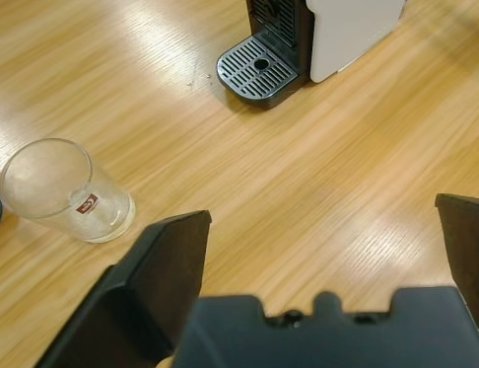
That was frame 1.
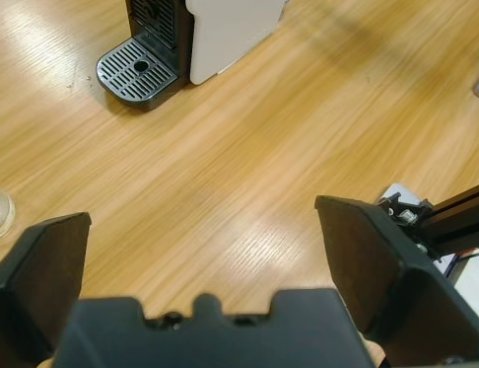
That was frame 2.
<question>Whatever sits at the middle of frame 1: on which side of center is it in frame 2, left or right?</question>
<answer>left</answer>
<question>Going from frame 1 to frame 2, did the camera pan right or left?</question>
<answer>right</answer>
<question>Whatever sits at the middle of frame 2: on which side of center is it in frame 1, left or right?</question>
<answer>right</answer>
